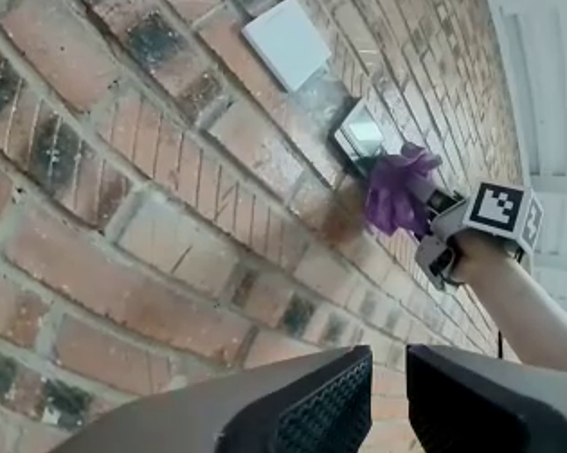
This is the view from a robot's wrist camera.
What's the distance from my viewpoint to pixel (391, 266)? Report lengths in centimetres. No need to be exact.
From the lens, pixel (391, 266) is about 46 centimetres away.

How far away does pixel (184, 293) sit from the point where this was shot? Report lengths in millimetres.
The z-distance from the camera to pixel (184, 293) is 271 millimetres.

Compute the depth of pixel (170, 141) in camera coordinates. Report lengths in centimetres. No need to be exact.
Measured from the camera, pixel (170, 141) is 24 centimetres away.

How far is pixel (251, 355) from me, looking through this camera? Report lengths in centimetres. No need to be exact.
In this image, the depth of pixel (251, 355) is roughly 32 centimetres.

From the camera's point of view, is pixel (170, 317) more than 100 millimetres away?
yes

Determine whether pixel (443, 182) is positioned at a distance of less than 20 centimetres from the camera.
no

